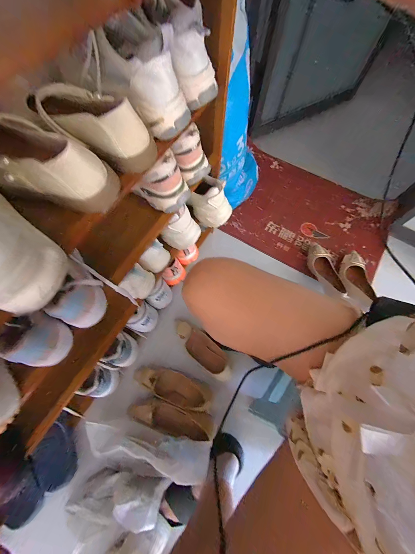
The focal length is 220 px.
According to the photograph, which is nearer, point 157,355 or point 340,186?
point 157,355

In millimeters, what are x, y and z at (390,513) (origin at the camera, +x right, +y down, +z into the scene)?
(148, 192, 176)

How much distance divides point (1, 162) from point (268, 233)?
800 mm

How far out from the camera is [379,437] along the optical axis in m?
0.183

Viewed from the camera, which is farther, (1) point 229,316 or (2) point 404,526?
(1) point 229,316

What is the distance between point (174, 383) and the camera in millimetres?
636

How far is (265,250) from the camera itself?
2.824 feet

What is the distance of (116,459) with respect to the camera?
1.859 ft

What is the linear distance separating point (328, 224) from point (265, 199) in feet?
0.933

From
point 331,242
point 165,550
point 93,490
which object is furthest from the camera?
point 331,242

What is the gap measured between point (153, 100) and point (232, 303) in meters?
0.318

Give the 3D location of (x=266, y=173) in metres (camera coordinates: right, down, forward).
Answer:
(0.271, -0.474, 0.997)

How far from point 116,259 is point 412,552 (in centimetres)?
54.6

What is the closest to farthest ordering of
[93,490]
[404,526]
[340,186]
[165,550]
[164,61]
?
[404,526] → [164,61] → [165,550] → [93,490] → [340,186]

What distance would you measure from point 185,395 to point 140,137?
608 mm

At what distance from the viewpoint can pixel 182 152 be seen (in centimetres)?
44.7

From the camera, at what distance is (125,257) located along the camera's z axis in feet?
1.677

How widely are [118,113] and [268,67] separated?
897 millimetres

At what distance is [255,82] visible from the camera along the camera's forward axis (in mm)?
891

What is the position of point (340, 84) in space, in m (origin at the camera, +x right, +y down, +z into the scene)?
(0.501, -0.721, 0.817)

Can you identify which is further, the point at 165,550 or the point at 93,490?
the point at 93,490

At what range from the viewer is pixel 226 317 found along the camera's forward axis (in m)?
0.351

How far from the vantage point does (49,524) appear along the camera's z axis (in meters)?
0.637
